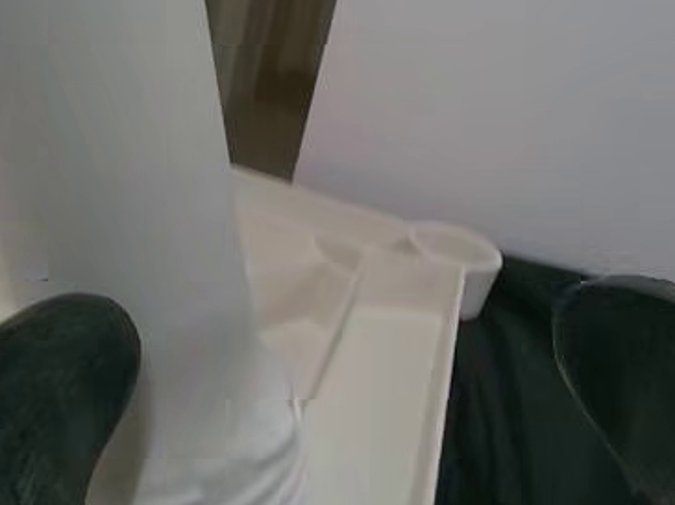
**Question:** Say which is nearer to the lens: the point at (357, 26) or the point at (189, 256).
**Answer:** The point at (189, 256).

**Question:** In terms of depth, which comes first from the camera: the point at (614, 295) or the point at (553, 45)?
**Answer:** The point at (614, 295).

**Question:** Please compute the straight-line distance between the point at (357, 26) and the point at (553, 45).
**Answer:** About 12.5 centimetres.

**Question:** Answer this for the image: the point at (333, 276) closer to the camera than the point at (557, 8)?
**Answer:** Yes.

